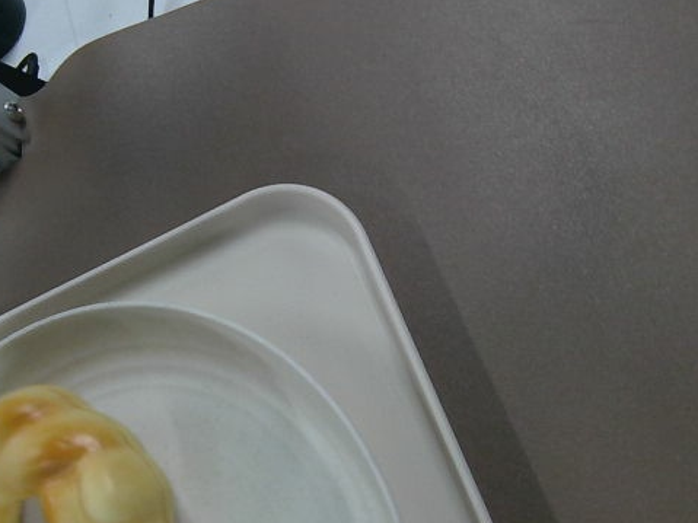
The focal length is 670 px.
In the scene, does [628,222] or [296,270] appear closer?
[628,222]

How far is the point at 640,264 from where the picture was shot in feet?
0.716

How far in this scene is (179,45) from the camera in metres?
0.284

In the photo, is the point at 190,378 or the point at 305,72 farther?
the point at 305,72

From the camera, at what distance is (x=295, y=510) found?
0.209 meters

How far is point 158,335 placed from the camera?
0.231 m

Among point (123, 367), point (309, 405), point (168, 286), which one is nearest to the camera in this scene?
point (309, 405)

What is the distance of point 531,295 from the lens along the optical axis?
224 mm

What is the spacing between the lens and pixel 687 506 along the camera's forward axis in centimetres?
19.8

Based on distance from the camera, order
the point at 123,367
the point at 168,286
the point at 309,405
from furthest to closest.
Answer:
the point at 168,286
the point at 123,367
the point at 309,405

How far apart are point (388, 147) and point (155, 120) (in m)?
0.100

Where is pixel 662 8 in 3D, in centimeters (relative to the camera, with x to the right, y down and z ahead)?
(10.6, -8.6, 23.8)

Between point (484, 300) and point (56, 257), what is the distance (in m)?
0.173

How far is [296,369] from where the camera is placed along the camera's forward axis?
0.710 feet

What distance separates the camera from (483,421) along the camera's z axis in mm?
217

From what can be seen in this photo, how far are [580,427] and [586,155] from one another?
89 mm

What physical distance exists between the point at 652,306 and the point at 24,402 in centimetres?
20.2

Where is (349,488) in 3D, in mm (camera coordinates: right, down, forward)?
(0, 70, 206)

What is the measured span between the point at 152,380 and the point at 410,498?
9.7 centimetres

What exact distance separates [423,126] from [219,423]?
0.128 meters

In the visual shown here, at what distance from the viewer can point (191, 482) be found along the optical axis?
8.65 inches

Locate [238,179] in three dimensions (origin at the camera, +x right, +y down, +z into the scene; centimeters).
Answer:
(-4.3, -3.2, 26.1)

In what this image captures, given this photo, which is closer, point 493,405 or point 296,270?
point 493,405
